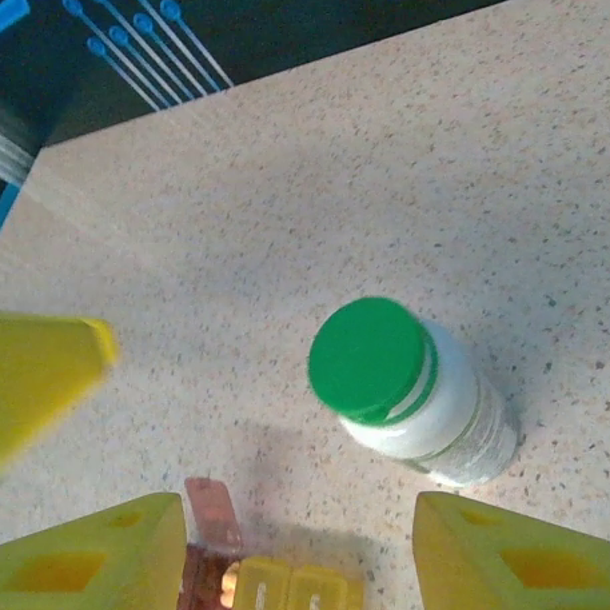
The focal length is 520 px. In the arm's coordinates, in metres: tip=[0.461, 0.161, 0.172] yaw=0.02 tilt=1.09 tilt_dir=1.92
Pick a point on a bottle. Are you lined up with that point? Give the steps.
Bottle: at (402, 386)
Spot straight below the gripper: (509, 581)
Error right in the image ≈ 0.004 m
Error up in the image ≈ 0.044 m
Image right, in the arm's axes = (cos(yaw), sin(yaw)) = (cos(0.02), sin(0.02)) = (1.000, 0.020)
Image up, in the arm's axes = (-sin(yaw), cos(yaw)) = (-0.020, 1.000)
Move = error right * image right + error up * image up = 0.004 * (1.000, 0.020) + 0.044 * (-0.020, 1.000) = (0.003, 0.044) m
Goal = tip + move = (0.461, 0.161) + (0.003, 0.044) = (0.464, 0.205) m
Length of the move = sqrt(0.003^2 + 0.044^2) = 0.044 m
Lined up (within 0.02 m)? 0.044 >= 0.02, so no
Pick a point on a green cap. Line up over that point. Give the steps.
Green cap: at (370, 351)
Spot straight below the gripper: (509, 581)
Error right in the image ≈ -0.005 m
Error up in the image ≈ 0.058 m
Image right, in the arm's axes = (cos(yaw), sin(yaw)) = (cos(0.02), sin(0.02)) = (1.000, 0.020)
Image up, in the arm's axes = (-sin(yaw), cos(yaw)) = (-0.020, 1.000)
Move = error right * image right + error up * image up = -0.005 * (1.000, 0.020) + 0.058 * (-0.020, 1.000) = (-0.006, 0.058) m
Goal = tip + move = (0.461, 0.161) + (-0.006, 0.058) = (0.455, 0.219) m
Length of the move = sqrt((-0.006)^2 + 0.058^2) = 0.058 m
Lined up before the move (within 0.02 m)? 0.058 >= 0.02, so no
